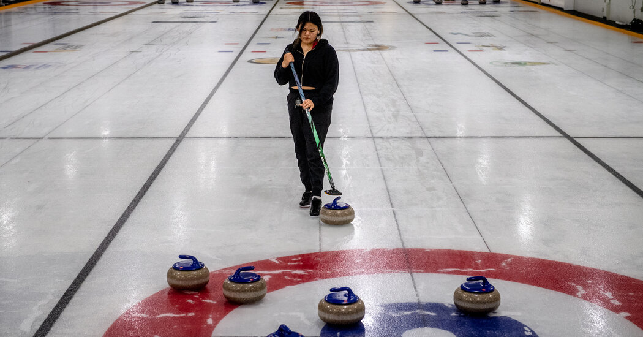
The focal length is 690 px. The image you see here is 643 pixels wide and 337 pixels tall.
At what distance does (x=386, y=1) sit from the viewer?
92.0 feet

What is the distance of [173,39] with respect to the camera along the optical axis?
1612 centimetres

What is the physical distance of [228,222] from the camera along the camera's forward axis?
5176mm

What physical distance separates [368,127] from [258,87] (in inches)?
116

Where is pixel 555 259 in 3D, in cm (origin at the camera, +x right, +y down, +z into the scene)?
(151, 59, 445)

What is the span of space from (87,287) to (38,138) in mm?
4035

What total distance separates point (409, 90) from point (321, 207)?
5343 millimetres

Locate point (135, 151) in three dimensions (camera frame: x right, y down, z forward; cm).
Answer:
(-192, -17, 710)

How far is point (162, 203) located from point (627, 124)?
5602 millimetres

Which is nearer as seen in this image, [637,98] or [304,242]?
[304,242]

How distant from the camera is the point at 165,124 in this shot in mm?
8266

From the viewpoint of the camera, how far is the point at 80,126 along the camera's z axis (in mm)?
8117

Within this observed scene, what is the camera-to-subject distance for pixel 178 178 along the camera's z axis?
6.22 m

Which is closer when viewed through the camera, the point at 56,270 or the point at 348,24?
the point at 56,270

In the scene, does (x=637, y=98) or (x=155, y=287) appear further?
(x=637, y=98)

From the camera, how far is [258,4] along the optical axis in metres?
26.8

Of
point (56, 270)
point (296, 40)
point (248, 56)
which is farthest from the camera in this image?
point (248, 56)

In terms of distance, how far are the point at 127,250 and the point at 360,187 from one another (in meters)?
2.18

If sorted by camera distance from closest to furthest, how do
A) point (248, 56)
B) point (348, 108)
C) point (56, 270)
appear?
1. point (56, 270)
2. point (348, 108)
3. point (248, 56)

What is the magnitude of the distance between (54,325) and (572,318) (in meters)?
2.72

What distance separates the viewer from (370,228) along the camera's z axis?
501cm

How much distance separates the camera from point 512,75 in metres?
11.4

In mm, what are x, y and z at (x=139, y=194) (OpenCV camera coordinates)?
(-1526, 219, 5793)
